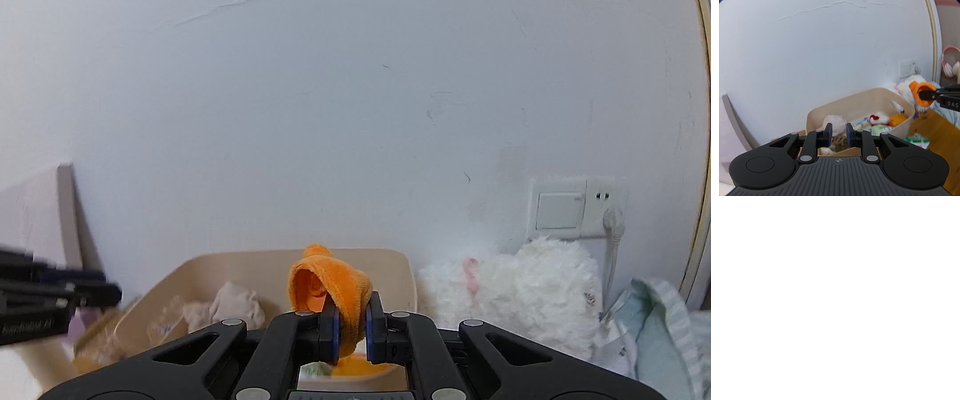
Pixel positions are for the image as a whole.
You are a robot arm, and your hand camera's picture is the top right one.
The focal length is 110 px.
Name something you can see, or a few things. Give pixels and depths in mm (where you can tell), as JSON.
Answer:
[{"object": "bin", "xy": [869, 93], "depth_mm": 405}, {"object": "green-and-white packet", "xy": [918, 139]}]

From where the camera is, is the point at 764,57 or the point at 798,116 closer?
the point at 764,57

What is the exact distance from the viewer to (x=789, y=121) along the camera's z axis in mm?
428

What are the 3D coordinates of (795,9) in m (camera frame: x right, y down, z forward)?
(-0.149, -0.300, 0.258)

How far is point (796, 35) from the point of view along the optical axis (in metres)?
0.304

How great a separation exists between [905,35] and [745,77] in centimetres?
71.1

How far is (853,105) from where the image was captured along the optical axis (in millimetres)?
407

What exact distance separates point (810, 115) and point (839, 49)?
0.245 m

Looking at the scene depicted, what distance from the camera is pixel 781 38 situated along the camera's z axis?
11.58 inches

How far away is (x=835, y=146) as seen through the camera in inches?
12.59

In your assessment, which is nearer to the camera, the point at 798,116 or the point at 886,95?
the point at 886,95

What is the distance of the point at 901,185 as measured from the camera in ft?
0.119

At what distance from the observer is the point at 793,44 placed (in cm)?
31.6

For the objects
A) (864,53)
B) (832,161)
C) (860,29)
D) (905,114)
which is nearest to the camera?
(832,161)

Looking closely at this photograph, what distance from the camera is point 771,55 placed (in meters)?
0.305

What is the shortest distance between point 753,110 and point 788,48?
28.3 centimetres

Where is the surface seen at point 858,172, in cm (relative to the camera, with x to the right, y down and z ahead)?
(1.0, 3.8, 5.0)

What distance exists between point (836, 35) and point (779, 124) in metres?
0.412
